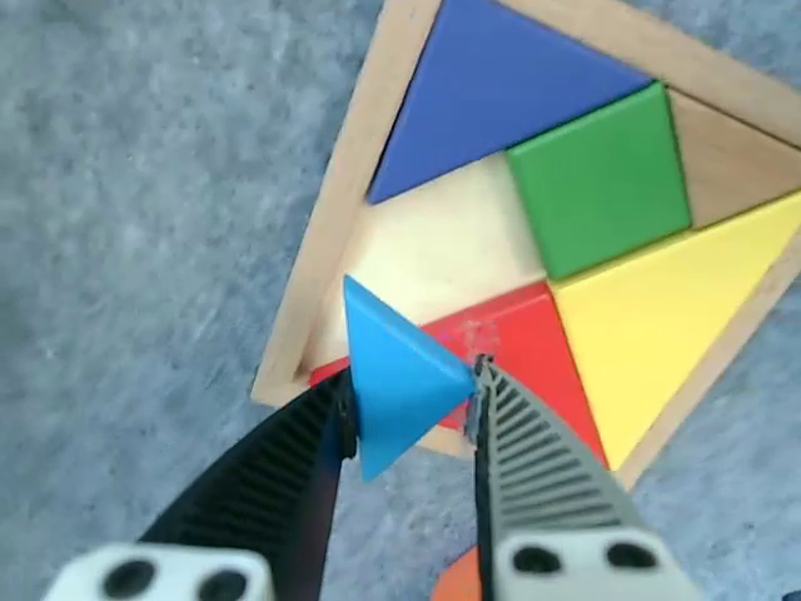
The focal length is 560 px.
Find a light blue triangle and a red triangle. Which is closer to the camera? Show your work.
Light blue triangle: at (397, 374), depth ≈ 11.5 cm
Red triangle: at (531, 357), depth ≈ 15.1 cm
Depths: 11.5 < 15.1
Closer to the camera: light blue triangle
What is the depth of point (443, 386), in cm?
11.5
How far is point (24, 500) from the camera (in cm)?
18.0
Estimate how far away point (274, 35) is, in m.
0.12
